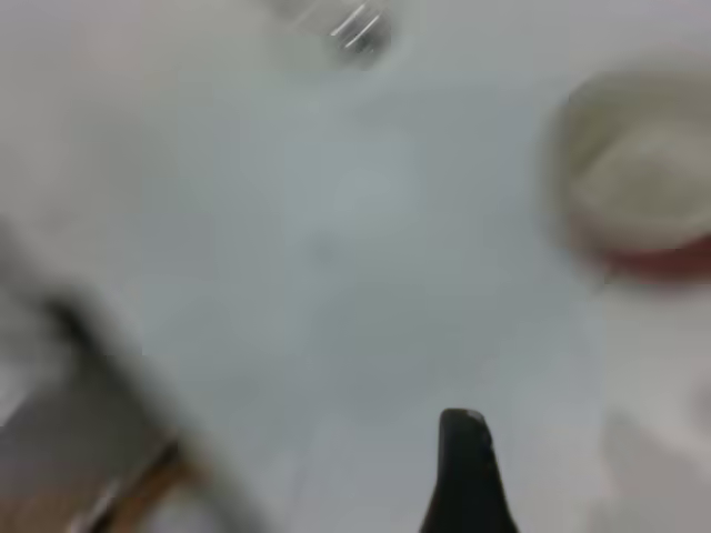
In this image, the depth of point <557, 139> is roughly 34.8cm.
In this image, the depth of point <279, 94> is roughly 43.4cm.
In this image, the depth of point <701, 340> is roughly 30.4cm.
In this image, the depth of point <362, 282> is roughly 38.2cm.
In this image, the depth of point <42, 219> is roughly 50.7cm.
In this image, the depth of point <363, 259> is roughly 38.4cm.
